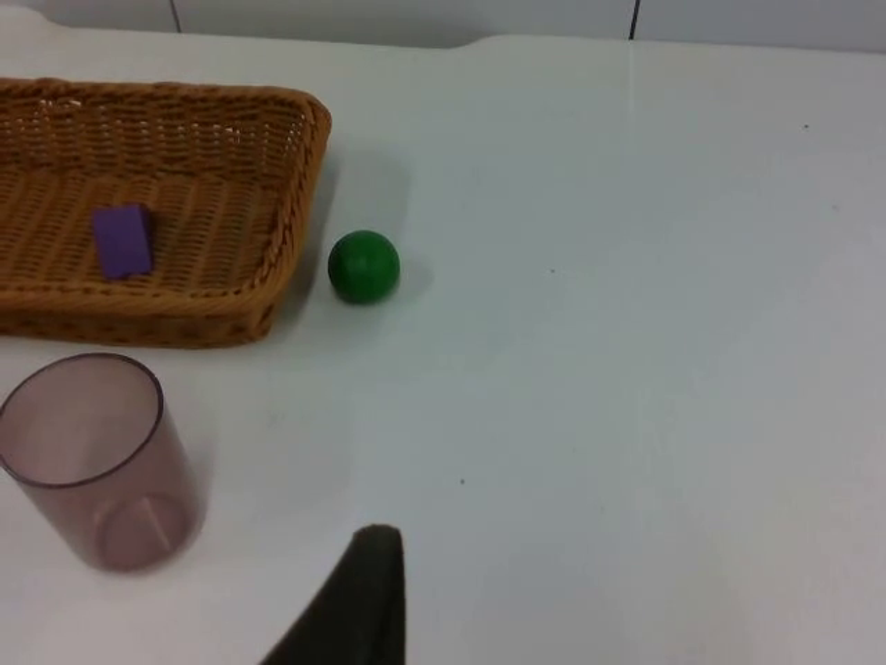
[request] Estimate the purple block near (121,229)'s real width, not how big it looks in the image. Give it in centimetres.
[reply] About 3.0 centimetres
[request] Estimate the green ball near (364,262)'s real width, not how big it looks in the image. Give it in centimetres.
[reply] About 4.3 centimetres
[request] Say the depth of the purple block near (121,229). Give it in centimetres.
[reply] About 51.4 centimetres
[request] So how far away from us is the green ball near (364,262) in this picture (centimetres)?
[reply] About 50.8 centimetres
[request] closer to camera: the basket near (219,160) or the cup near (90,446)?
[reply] The cup
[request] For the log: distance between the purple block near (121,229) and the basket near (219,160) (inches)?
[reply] About 4.0 inches
